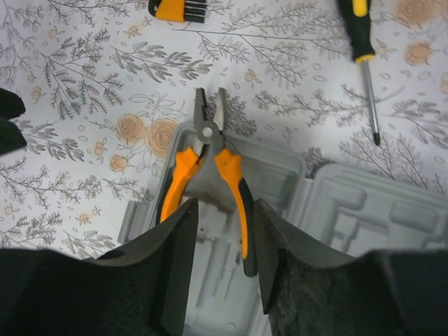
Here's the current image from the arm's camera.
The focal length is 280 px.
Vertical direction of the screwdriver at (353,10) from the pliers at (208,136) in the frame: up
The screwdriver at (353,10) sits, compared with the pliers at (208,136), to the right in the photo.
